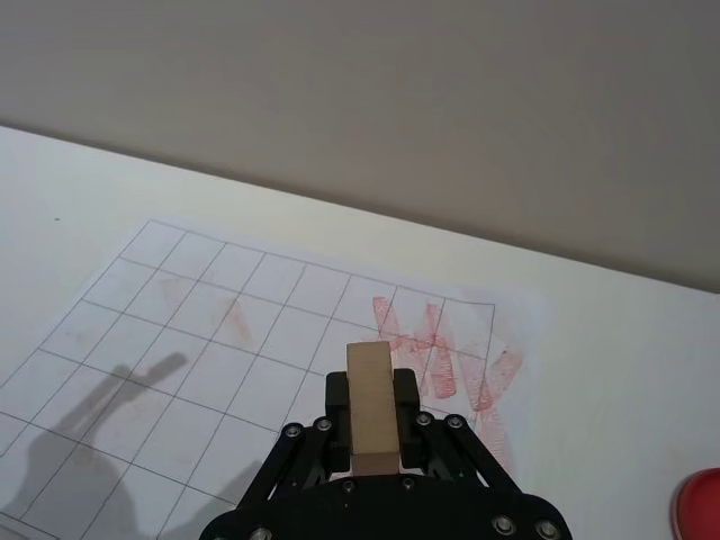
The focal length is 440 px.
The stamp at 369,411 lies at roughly 16cm from the camera.
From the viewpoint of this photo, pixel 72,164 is 38cm away.
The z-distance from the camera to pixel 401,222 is 33cm.
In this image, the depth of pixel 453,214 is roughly 32cm.
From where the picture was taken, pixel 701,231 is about 26cm away.
